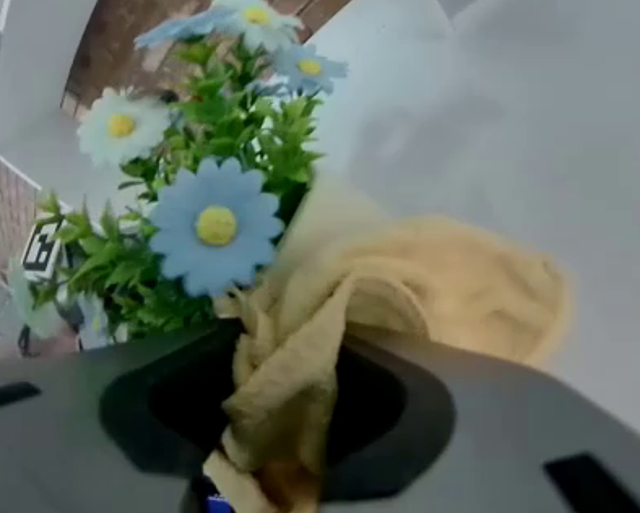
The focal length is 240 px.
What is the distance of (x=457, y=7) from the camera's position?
19.0cm

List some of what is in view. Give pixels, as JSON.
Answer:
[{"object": "yellow cloth", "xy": [431, 289]}, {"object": "blue daisy", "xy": [216, 224]}]

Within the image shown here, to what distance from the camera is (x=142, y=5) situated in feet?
0.878

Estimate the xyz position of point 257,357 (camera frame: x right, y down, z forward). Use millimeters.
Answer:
(-22, 38, 89)

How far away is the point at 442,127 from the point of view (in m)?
0.187

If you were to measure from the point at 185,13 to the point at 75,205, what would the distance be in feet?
1.669

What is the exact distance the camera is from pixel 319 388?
0.088 m

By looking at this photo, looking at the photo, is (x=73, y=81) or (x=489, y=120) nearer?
(x=489, y=120)

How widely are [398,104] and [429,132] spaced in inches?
2.75

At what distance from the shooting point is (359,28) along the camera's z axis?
0.332m

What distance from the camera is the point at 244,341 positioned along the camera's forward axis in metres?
0.093

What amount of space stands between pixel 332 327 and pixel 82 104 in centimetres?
88.1

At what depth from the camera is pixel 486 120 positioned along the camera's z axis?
15.9cm

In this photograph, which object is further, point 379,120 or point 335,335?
point 379,120

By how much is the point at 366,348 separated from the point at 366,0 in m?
0.535

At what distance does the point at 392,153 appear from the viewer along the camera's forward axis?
21.8 cm

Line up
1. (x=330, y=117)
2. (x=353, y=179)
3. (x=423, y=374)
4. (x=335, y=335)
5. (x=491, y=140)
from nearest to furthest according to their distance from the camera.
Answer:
(x=423, y=374)
(x=335, y=335)
(x=491, y=140)
(x=353, y=179)
(x=330, y=117)

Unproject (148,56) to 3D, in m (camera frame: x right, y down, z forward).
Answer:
(-0.404, -0.469, 0.367)
